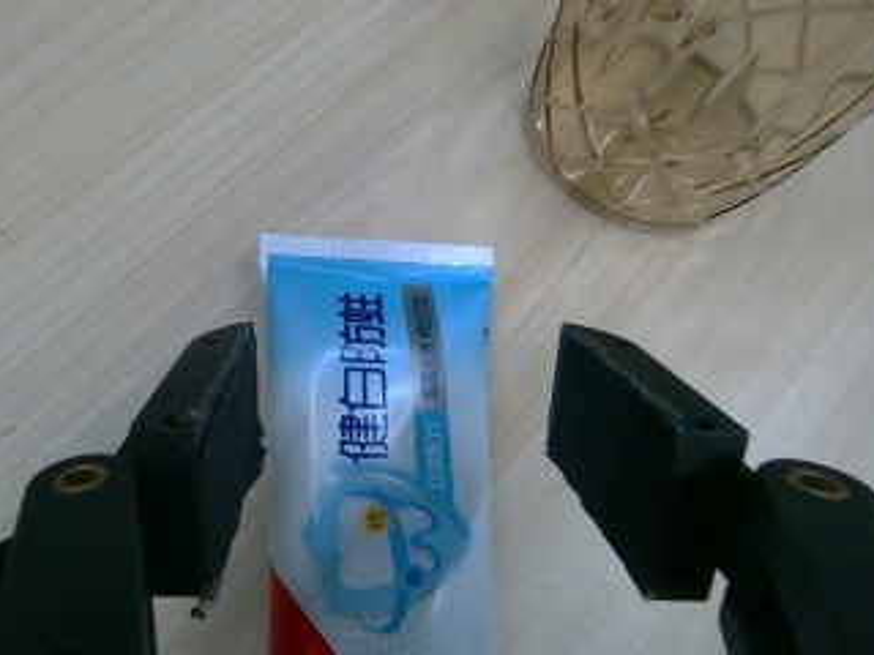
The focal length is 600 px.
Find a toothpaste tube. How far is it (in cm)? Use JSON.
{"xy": [378, 307], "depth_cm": 13.6}
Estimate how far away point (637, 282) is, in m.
0.16
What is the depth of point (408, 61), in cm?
17.8
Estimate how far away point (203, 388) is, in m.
0.08
